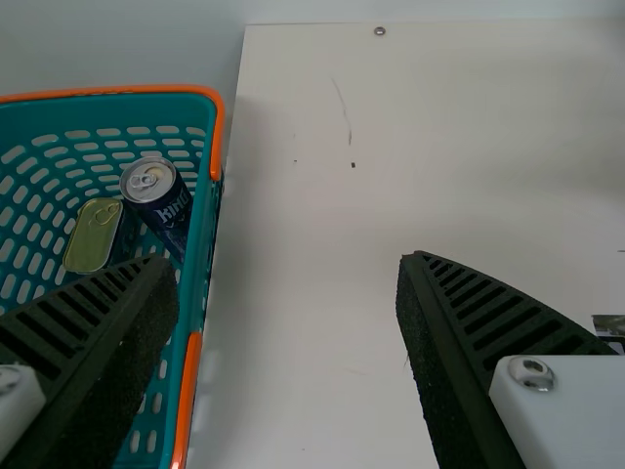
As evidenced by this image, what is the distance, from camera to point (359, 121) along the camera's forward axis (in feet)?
1.338

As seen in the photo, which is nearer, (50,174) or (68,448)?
(68,448)

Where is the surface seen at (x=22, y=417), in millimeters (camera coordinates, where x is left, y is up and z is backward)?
(47, -31, -61)

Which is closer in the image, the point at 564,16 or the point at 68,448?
the point at 68,448

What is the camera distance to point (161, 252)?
0.502 meters

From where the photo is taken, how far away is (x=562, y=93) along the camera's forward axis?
1.367ft

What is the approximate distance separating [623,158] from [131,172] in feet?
1.600

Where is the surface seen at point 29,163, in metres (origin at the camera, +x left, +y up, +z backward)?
(0.318, 0.073, -0.423)

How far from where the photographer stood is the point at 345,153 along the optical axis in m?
0.390

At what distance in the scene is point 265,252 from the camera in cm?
34.3

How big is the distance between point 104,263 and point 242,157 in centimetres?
21.2

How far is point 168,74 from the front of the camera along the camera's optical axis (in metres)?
0.553

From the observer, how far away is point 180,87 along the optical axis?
14.90 inches

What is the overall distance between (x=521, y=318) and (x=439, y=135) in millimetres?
344

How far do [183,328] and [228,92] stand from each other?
0.432m

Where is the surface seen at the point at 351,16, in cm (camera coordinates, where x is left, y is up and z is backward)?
(-4.8, 26.7, -47.6)

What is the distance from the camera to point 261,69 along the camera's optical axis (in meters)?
0.450

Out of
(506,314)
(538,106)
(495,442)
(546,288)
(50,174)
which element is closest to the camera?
(495,442)

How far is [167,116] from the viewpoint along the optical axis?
403 millimetres

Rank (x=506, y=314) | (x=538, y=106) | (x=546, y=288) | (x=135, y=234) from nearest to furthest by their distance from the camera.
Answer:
(x=506, y=314) → (x=546, y=288) → (x=538, y=106) → (x=135, y=234)

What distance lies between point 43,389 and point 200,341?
0.624 ft

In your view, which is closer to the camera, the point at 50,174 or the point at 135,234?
the point at 50,174

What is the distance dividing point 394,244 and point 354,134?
0.430 feet
